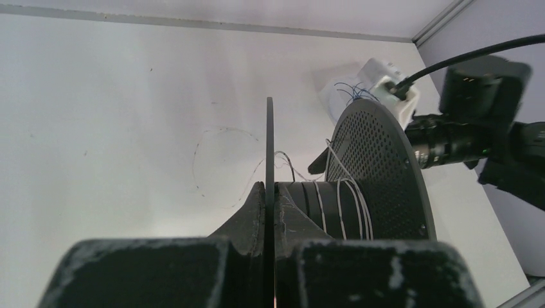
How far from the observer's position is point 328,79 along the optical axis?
65.3 cm

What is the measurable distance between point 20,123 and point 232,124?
1.028 feet

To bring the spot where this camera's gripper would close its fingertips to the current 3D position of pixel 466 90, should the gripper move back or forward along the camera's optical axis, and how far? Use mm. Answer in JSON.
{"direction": "forward", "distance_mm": 125}

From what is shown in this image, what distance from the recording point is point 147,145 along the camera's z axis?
1.468ft

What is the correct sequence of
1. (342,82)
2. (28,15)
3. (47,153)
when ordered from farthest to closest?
(342,82), (28,15), (47,153)

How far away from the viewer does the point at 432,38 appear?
2.772 ft

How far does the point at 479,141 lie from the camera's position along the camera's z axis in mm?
304

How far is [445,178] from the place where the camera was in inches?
26.69

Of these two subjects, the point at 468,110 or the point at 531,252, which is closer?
the point at 468,110

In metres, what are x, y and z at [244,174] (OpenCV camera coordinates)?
(-0.052, 0.035, 0.491)

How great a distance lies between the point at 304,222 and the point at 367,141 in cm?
10.7

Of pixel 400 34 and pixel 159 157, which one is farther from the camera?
pixel 400 34

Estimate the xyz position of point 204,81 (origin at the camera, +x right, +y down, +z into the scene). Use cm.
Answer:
(-13.3, -14.0, 52.8)

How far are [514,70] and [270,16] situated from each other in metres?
0.500

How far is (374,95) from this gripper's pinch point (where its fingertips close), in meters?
0.179

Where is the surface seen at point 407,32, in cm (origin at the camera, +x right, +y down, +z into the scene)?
(40.2, -37.0, 82.7)

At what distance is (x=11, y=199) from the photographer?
360mm

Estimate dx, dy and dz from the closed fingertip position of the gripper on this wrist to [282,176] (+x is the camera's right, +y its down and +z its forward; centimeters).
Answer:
(1.7, 2.3, 36.7)

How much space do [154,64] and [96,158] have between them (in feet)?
0.658

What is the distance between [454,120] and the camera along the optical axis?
0.988ft

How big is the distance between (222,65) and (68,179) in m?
0.332

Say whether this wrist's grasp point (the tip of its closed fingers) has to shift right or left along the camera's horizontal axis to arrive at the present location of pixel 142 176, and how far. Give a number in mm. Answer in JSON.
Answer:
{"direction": "left", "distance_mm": 202}

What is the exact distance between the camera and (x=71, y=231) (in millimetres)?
370

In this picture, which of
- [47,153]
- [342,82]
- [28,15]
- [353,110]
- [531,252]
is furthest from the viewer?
[531,252]

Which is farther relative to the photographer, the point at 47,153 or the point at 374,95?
the point at 47,153

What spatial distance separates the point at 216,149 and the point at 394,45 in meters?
0.636

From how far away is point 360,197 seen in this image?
0.574ft
